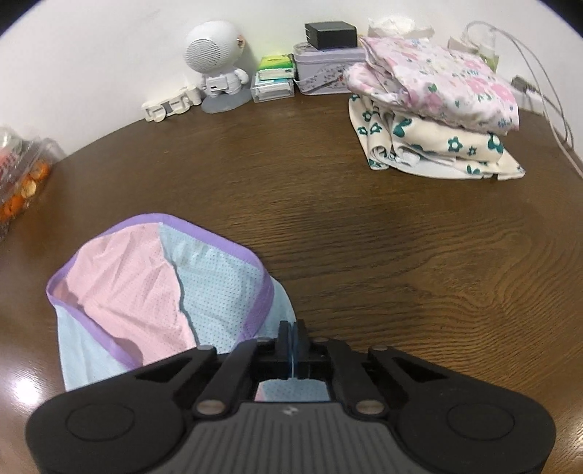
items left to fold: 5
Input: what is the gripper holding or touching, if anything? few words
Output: Maybe touching the light blue fabric
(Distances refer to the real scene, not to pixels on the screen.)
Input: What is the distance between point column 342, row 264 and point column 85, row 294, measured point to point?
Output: approximately 237 millimetres
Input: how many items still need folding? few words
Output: 5 items
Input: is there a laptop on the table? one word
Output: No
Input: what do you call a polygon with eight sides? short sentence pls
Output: A polygon with eight sides is called an octagon.
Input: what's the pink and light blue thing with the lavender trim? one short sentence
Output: It's a piece of fabric that looks like a garment.
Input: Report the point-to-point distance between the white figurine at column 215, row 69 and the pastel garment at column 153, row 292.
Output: approximately 293 millimetres
